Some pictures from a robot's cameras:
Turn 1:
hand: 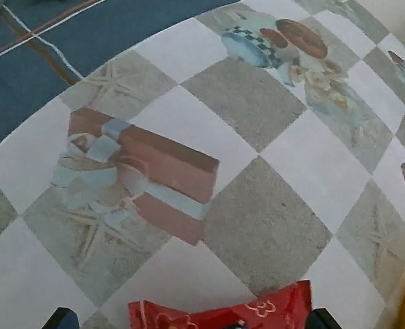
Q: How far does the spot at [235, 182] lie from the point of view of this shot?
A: approx. 155 mm
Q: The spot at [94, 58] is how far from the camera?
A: approx. 177 mm
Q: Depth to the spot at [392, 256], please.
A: approx. 157 mm
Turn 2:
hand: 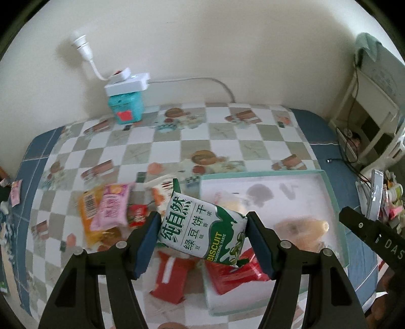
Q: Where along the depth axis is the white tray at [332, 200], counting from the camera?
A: approx. 254 mm
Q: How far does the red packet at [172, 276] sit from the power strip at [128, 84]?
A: approx. 393 mm
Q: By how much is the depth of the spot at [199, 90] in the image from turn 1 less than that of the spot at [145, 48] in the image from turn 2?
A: 92 mm
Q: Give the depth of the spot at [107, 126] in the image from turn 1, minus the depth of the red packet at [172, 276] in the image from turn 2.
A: -28 mm
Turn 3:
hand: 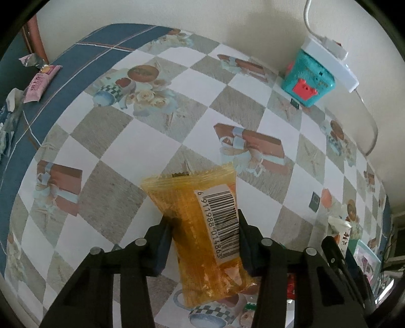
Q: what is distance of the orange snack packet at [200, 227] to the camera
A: approx. 93 mm
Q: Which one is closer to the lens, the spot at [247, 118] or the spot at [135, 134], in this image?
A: the spot at [135, 134]
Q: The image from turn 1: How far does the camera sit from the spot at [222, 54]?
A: approx. 196 mm
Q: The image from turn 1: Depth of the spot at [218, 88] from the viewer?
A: approx. 181 mm
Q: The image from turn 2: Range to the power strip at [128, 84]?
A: approx. 292 mm
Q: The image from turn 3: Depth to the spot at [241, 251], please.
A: approx. 83 mm
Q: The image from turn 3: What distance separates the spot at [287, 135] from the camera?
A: approx. 194 mm
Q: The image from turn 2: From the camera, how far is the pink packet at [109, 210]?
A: approx. 205 mm
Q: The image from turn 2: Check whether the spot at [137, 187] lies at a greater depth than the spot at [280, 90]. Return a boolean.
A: false
